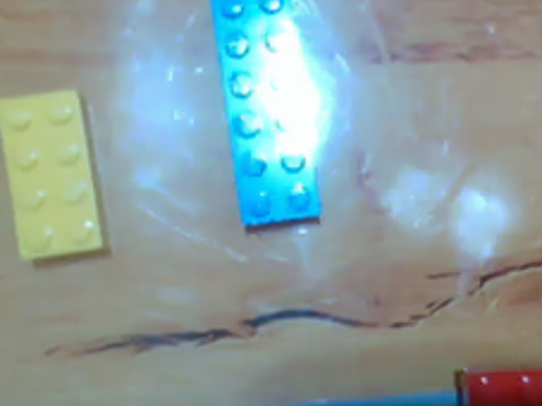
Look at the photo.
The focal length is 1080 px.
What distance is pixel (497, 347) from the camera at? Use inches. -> 8.8 in.
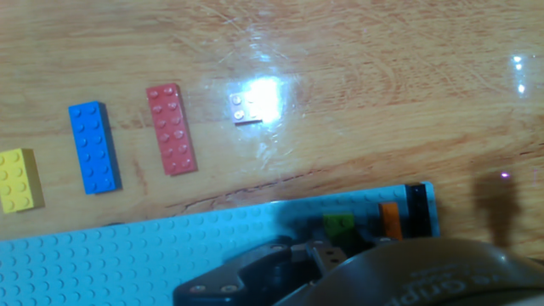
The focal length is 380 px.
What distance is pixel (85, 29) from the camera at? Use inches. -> 8.5 in.
